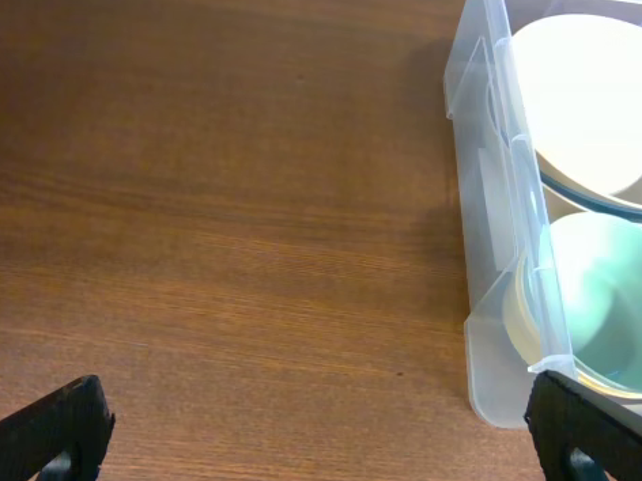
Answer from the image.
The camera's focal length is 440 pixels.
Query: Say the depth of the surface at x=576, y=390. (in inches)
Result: approx. 3.2 inches
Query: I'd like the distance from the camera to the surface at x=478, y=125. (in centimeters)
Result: approx. 33.9 centimeters
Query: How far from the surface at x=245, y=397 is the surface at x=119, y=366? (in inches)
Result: approx. 3.5 inches
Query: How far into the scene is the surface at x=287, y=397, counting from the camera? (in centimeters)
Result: approx. 29.6 centimeters
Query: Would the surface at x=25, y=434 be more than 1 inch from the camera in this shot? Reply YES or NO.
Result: YES
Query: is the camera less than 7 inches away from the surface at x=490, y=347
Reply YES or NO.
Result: NO
